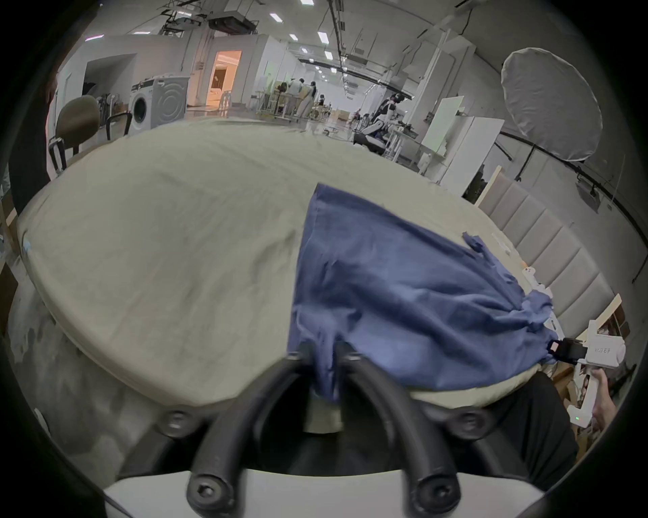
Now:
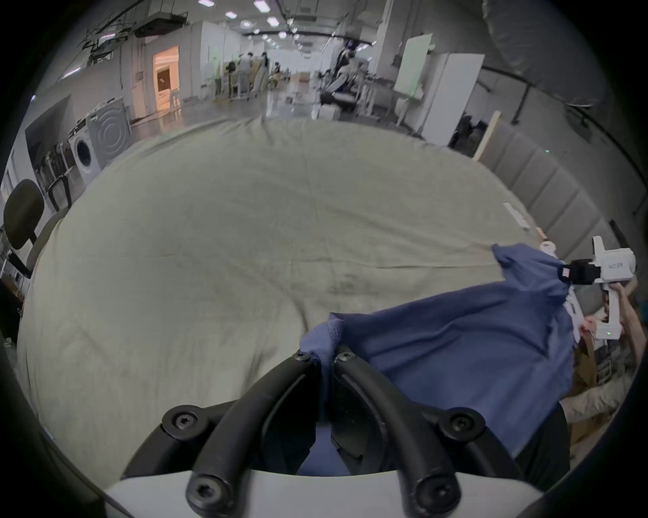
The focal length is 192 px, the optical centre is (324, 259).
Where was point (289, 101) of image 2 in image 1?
[326, 133]
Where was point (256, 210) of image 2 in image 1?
[313, 165]
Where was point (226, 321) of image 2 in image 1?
[292, 190]
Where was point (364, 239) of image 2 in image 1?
[375, 195]
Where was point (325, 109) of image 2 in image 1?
[357, 146]
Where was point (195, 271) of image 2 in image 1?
[274, 172]
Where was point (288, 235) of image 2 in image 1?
[331, 178]
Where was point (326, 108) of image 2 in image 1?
[358, 146]
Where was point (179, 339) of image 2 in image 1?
[257, 188]
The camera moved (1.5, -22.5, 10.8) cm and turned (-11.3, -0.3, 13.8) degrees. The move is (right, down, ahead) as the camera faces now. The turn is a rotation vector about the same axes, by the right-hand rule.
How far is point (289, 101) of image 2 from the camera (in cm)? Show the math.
Same point in image 1: (326, 133)
Lens distortion: too large to triangulate
Depth by eye: about 328.8 cm
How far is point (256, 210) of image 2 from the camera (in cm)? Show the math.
Same point in image 1: (313, 165)
Lens distortion: too large to triangulate
Depth by eye: about 27.9 cm
